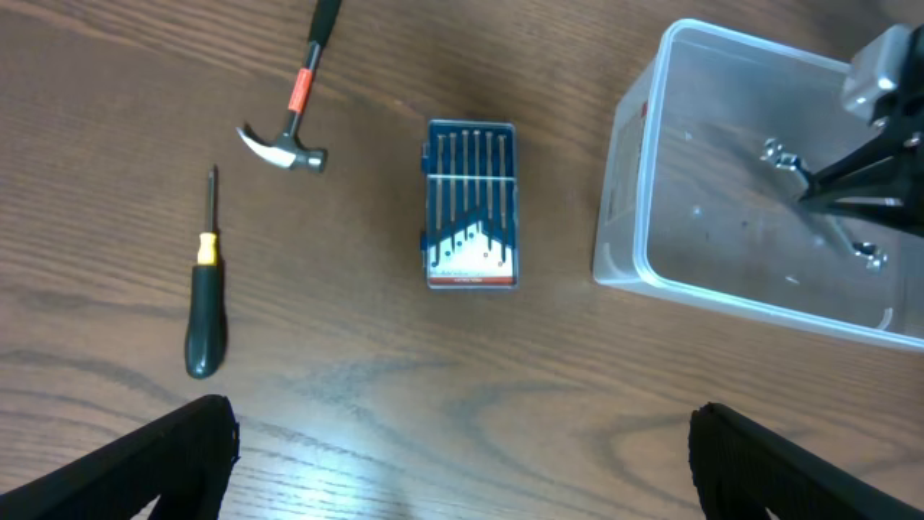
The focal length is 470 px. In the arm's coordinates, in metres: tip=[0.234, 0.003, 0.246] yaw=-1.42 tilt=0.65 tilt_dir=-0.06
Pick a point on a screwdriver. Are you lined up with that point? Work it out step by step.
Screwdriver: pixel (207, 309)
Spot straight below the gripper: (407, 367)
Offset right in the image ≈ -0.138 m
Offset up in the image ≈ 0.038 m
Image right, in the arm's axes = (cos(yaw), sin(yaw)) = (cos(-1.42), sin(-1.42)) = (0.150, -0.989)
Image up, in the arm's axes = (-sin(yaw), cos(yaw)) = (0.989, 0.150)
Move = offset right * image right + offset up * image up = -0.138 * (0.150, -0.989) + 0.038 * (0.989, 0.150) = (0.017, 0.142) m
New position = tip + move = (0.234, 0.003) + (0.017, 0.142) = (0.251, 0.145) m
Distance to move = sqrt(0.017^2 + 0.142^2) = 0.143 m
Lined up (within 0.02 m)? 0.143 >= 0.02, so no
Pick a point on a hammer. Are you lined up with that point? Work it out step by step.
Hammer: pixel (283, 153)
Spot straight below the gripper: (407, 367)
Offset right in the image ≈ -0.098 m
Offset up in the image ≈ 0.155 m
Image right, in the arm's axes = (cos(yaw), sin(yaw)) = (cos(-1.42), sin(-1.42)) = (0.150, -0.989)
Image up, in the arm's axes = (-sin(yaw), cos(yaw)) = (0.989, 0.150)
Move = offset right * image right + offset up * image up = -0.098 * (0.150, -0.989) + 0.155 * (0.989, 0.150) = (0.139, 0.120) m
New position = tip + move = (0.234, 0.003) + (0.139, 0.120) = (0.373, 0.123) m
Distance to move = sqrt(0.139^2 + 0.120^2) = 0.184 m
Lined up (within 0.02 m)? 0.184 >= 0.02, so no
